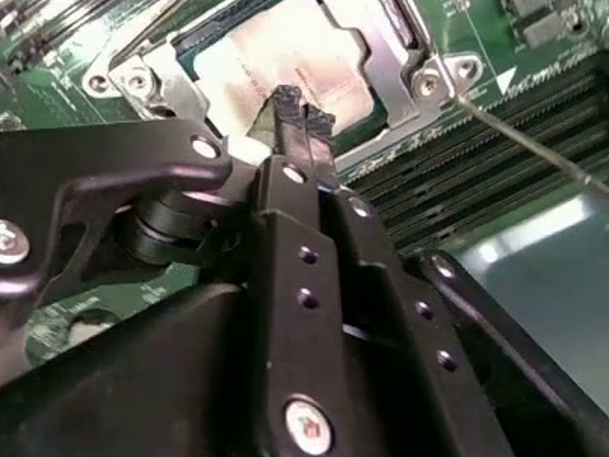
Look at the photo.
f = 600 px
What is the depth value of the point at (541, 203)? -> 21.1 centimetres
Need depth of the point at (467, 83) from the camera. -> 18.1 centimetres
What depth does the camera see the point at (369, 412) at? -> 8.2 centimetres
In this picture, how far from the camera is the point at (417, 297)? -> 10.0 centimetres
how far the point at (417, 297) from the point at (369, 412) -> 2.4 centimetres
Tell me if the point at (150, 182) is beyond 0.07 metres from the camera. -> yep
